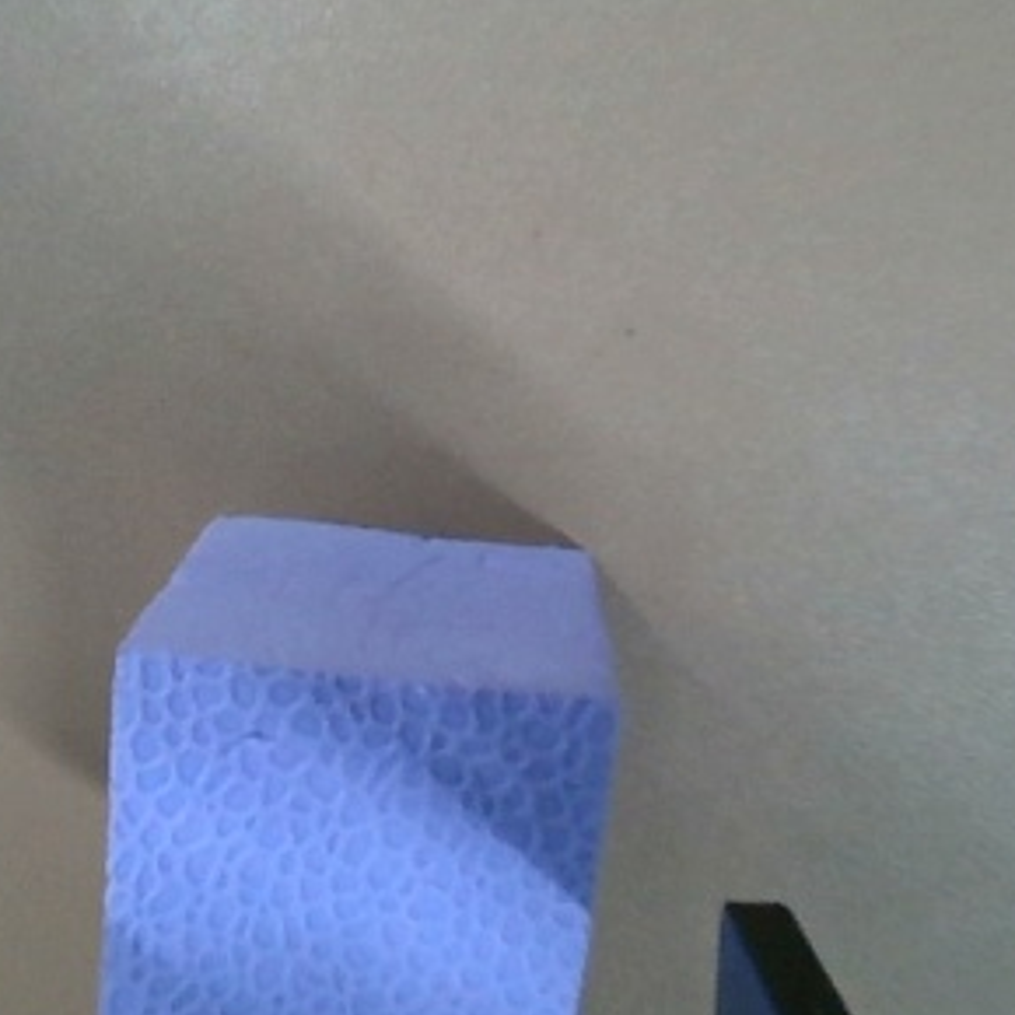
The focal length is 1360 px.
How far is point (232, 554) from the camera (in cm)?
19.7
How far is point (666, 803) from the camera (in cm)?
22.1
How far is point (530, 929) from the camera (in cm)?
16.0
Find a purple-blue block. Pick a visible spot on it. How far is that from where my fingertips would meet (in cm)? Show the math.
Where the fingertips would meet: at (321, 968), depth ≈ 16.4 cm
Purple-blue block: at (362, 764), depth ≈ 15.8 cm
Ahead = object depth - fingertip depth = 15.8 - 16.4 = -0.6 cm
Right of the fingertips ≈ 0.5 cm
Down from the fingertips ≈ -2.6 cm
Straight-line distance = √(ahead² + right² + down²) = √((-0.6)² + 0.5² + (-2.6)²) = 2.7 cm
